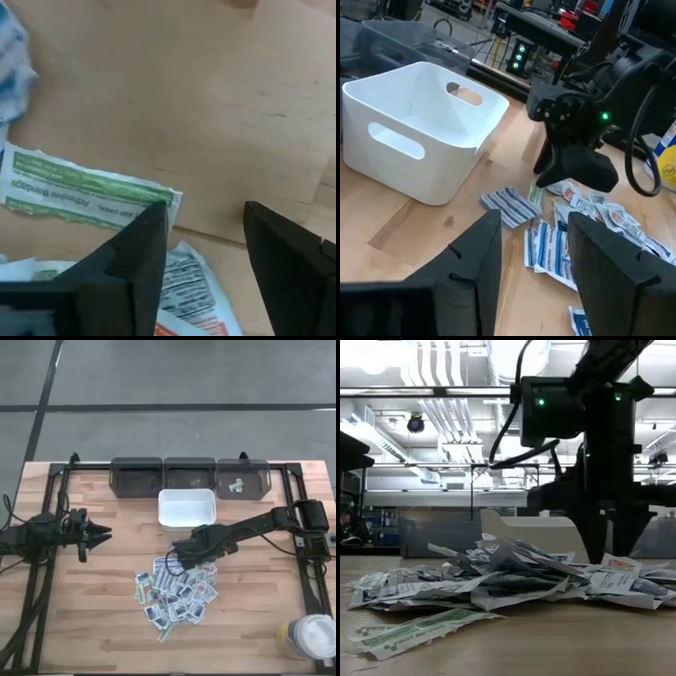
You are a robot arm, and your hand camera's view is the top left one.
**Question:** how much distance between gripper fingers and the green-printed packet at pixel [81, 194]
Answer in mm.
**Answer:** About 46 mm.

